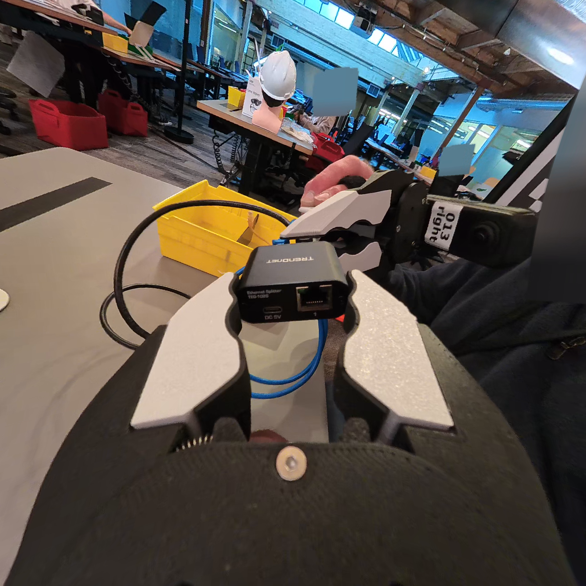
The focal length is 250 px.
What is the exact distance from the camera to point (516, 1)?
298.2cm

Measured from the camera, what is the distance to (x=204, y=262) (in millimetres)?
482

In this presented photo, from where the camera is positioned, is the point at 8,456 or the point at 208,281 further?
the point at 208,281

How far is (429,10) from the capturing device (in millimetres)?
4410

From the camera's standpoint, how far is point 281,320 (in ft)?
0.389

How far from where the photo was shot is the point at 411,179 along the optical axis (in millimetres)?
208

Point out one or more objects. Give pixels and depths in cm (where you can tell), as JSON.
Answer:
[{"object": "black switch", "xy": [290, 263], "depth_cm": 12.8}, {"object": "yellow bin", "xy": [203, 234], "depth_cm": 43.6}, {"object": "black cord", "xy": [127, 253]}, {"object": "grey table", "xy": [63, 253], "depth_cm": 41.3}]

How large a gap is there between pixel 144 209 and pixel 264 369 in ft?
1.614

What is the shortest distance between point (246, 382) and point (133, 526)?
38 millimetres

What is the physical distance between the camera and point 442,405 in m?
0.063

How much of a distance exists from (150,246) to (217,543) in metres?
0.556

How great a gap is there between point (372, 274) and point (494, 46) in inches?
302.23

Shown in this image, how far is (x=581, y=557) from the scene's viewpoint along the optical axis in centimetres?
17.7

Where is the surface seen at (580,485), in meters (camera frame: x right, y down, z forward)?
(0.221, 0.148, 0.189)

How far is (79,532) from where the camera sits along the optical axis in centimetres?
4.4

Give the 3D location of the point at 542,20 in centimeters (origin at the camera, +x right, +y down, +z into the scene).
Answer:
(308.6, -337.0, 304.5)

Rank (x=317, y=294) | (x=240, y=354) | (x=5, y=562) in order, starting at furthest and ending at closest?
(x=5, y=562) > (x=317, y=294) > (x=240, y=354)

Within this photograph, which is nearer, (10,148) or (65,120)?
(10,148)
